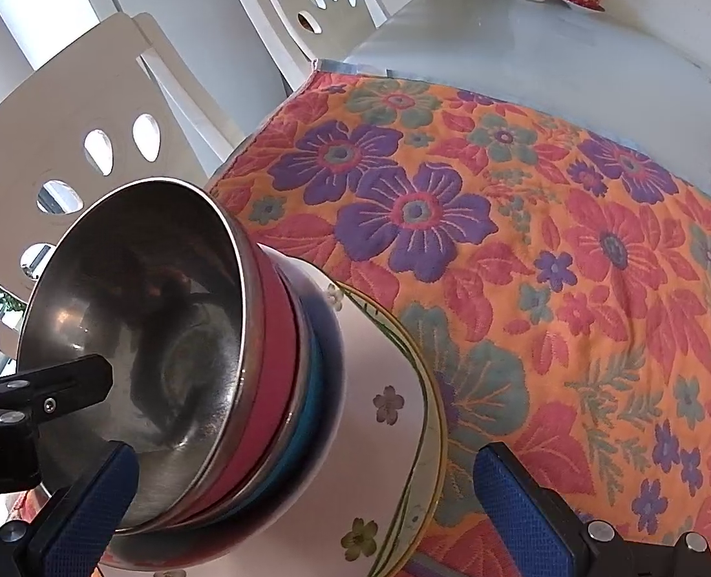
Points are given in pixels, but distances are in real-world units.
### Can you estimate how far the spot at pixel x=30, y=372 is from the spot at pixel x=382, y=13?
84.7 centimetres

### For this image, determine the depth of the spot at pixel x=70, y=552.
5.4 centimetres

### what is distance of the spot at pixel x=382, y=13 to the camera
67.9 centimetres

### How much farther away does the spot at pixel x=30, y=372 sit than the spot at pixel x=110, y=510?
2.2 centimetres

